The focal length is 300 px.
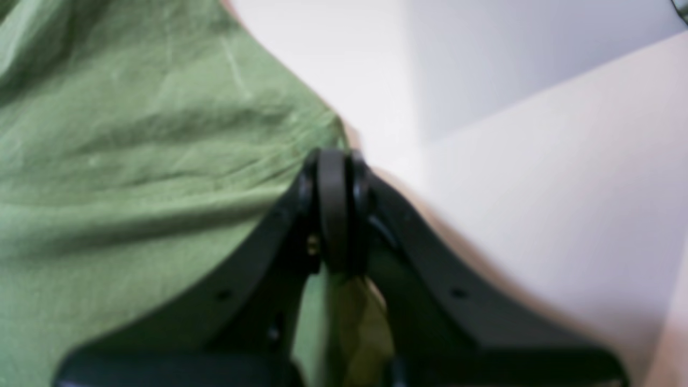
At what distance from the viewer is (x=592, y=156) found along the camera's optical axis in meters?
0.127

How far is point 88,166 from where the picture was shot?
0.113m

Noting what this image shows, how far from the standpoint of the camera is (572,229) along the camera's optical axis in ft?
0.398

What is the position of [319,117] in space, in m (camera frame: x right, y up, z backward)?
(-0.010, 0.030, -0.117)

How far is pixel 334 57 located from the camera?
0.409ft

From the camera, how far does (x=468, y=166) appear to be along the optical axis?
0.122 metres

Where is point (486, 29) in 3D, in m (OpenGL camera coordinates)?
(0.064, 0.074, -0.132)

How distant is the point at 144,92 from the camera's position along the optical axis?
118mm

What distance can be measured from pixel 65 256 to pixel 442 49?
17.3 centimetres

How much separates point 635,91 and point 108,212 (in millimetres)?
231

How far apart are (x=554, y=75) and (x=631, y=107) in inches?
1.52

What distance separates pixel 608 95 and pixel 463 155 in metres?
0.076

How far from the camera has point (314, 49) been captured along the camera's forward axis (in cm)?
12.5

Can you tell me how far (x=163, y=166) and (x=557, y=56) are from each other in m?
0.176

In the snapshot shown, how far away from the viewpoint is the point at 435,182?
12.0 centimetres

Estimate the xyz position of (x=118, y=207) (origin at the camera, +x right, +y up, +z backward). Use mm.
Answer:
(-86, -5, -112)

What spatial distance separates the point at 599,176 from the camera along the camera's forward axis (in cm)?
12.6

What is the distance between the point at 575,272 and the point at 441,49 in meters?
0.109
